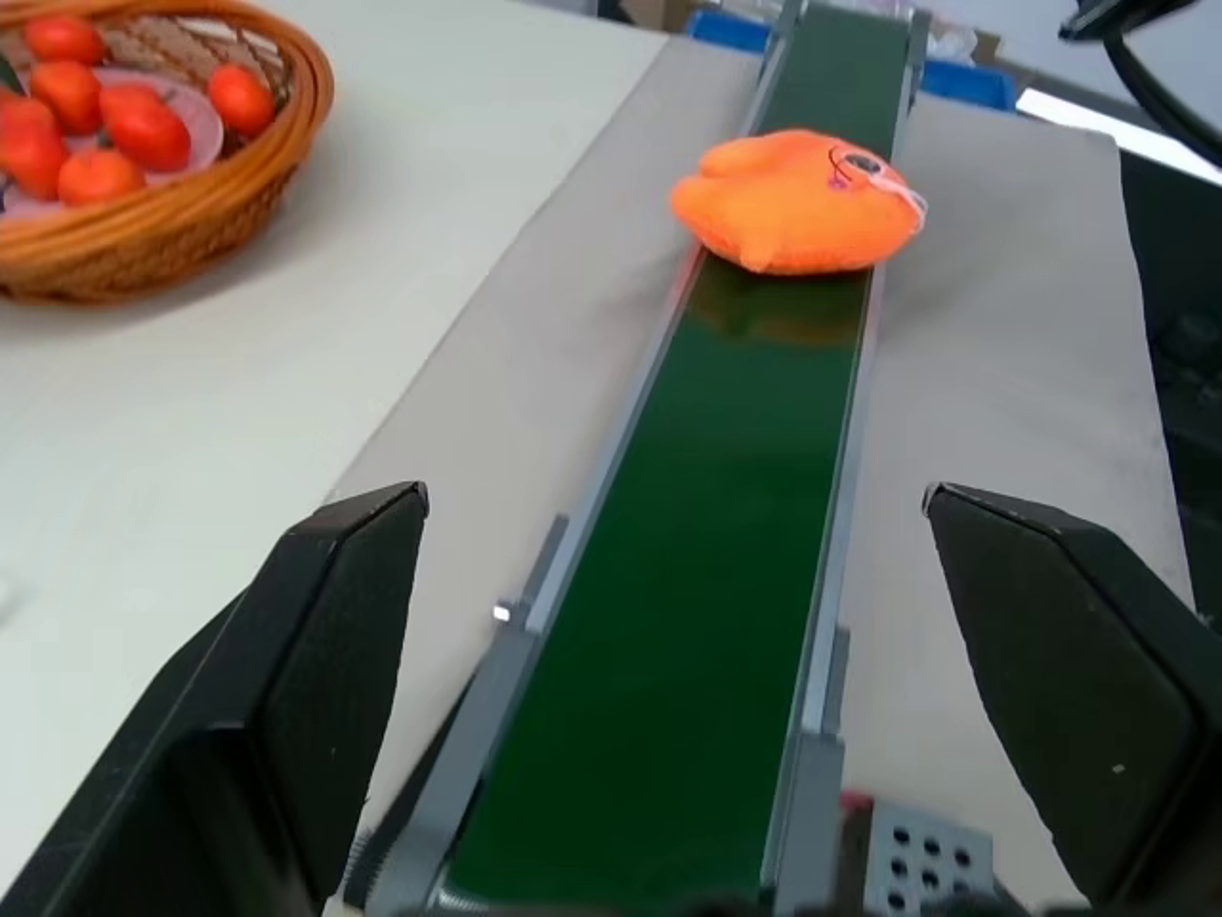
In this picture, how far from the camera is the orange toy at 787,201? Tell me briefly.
The orange toy at 787,201 sits 32.5 cm from the camera.
